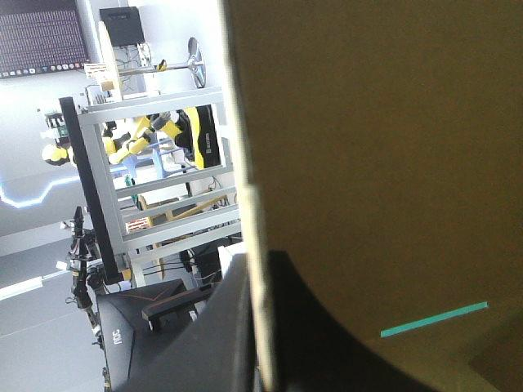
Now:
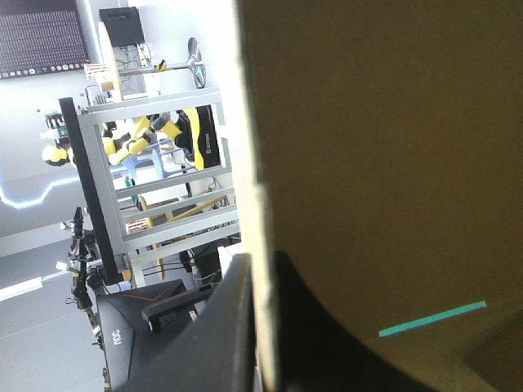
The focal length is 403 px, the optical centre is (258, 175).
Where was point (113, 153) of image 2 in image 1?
[113, 153]
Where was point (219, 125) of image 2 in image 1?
[219, 124]
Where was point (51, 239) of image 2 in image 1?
[51, 239]
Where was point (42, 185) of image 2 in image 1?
[42, 185]
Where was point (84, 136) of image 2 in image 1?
[84, 136]
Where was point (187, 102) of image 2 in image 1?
[187, 102]
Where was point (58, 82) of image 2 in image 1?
[58, 81]
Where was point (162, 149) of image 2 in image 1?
[162, 148]
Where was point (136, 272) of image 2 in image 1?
[136, 271]
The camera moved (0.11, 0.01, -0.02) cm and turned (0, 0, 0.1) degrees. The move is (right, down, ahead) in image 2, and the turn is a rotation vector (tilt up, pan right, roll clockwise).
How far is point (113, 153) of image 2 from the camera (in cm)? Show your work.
Match in image 1: (113, 153)
Lens distortion: small
Without the rotation = (113, 153) rotated by (0, 0, -0.1) degrees = (113, 153)
Disparity in x = 113 - 113 = 0 px, too small to triangulate
Depth ~ 337.6 cm
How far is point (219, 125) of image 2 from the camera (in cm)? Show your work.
Match in image 1: (219, 124)
Lens distortion: small
Without the rotation = (219, 124) rotated by (0, 0, -0.1) degrees = (219, 124)
Disparity in y = 124 - 125 = -1 px, too small to triangulate
Depth ~ 265.1 cm
